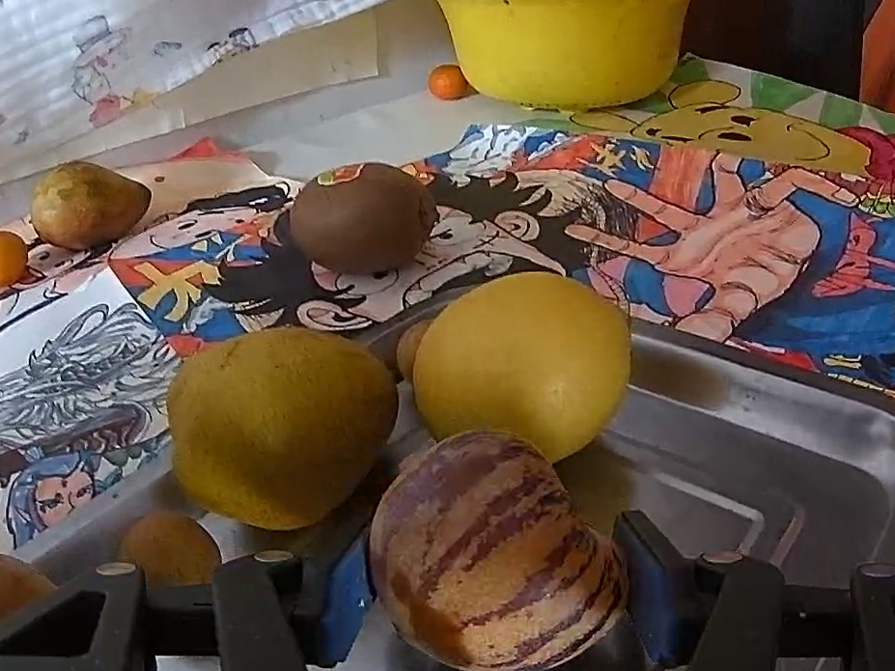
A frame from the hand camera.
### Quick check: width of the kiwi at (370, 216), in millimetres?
It's about 48 millimetres across.

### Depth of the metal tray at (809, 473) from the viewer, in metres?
Its depth is about 0.192 metres.

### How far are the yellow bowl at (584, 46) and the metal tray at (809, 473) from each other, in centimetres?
My estimate is 36.7 centimetres.

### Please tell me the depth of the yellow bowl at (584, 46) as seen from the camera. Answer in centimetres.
I'd say 46.3 centimetres.

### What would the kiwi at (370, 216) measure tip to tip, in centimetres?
About 6.7 centimetres.

